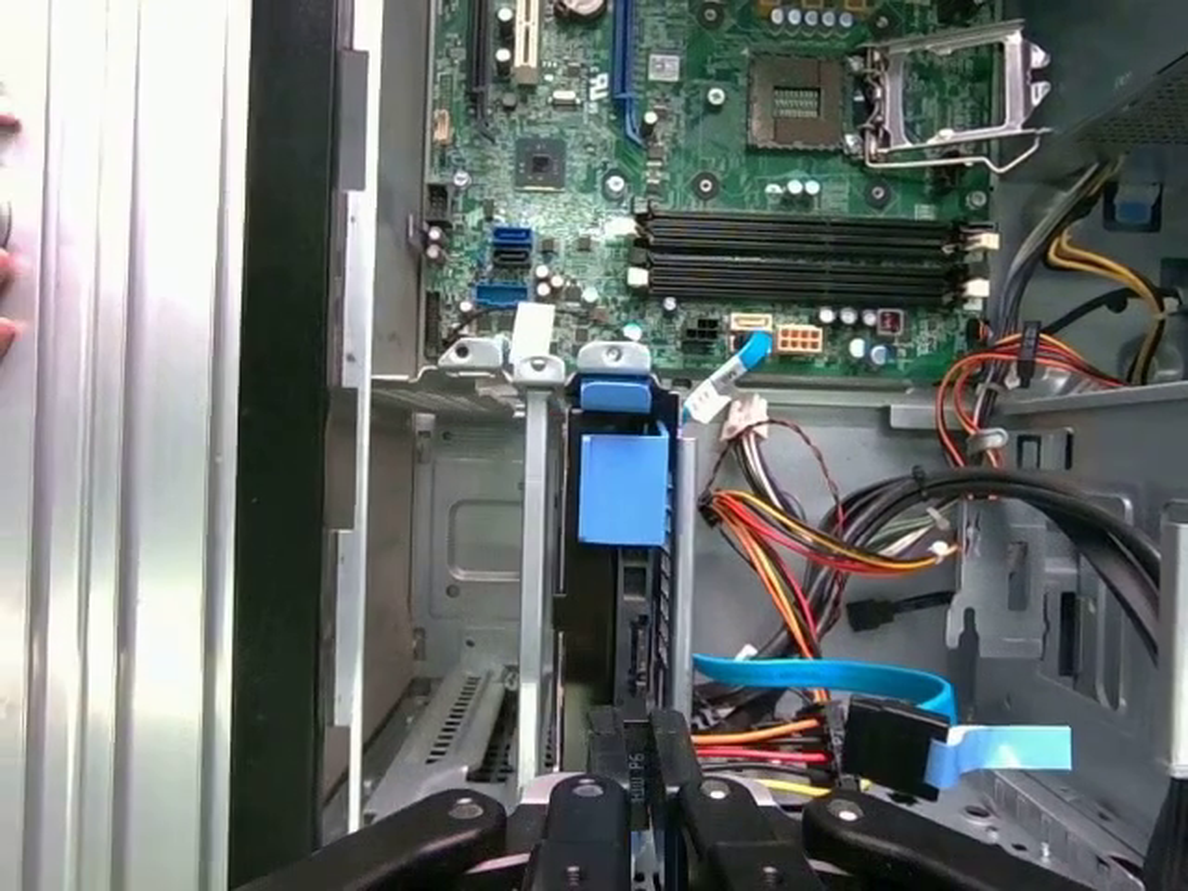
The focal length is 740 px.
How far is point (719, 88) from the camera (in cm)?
31.6
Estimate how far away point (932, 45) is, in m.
0.308
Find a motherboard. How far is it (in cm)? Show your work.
Pixel: (650, 171)
Edge pixels: (430, 180), (990, 191)
Span in the image = sqrt((990 - 430)^2 + (191 - 180)^2) = 560 px
Physical span: about 24.3 cm
Depth = focal length * physical span / span in the image = 740 * 24.3 / 560 = 32.1 cm
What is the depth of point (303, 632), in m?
0.158
